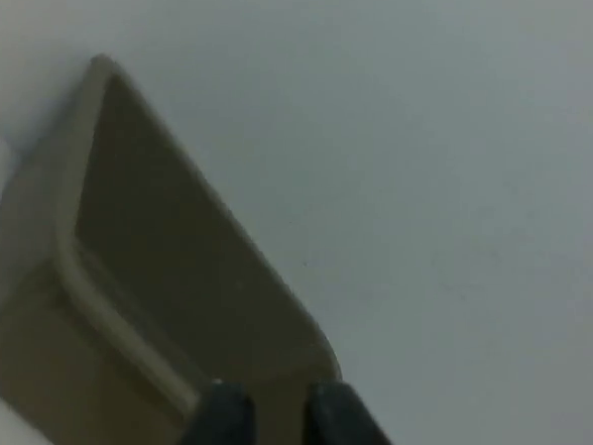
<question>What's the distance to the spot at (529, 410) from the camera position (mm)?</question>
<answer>739 millimeters.</answer>
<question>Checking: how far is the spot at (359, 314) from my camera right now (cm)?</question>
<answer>The spot at (359, 314) sits about 67.2 centimeters away.</answer>
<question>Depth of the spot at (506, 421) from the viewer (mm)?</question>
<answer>Roughly 745 millimeters.</answer>
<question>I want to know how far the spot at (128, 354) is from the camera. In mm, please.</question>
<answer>It's roughly 406 millimeters from the lens.</answer>
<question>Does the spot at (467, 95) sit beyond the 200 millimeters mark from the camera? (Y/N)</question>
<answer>Y.</answer>
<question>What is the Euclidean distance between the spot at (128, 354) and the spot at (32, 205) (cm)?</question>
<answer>Looks like 11.7 centimeters.</answer>
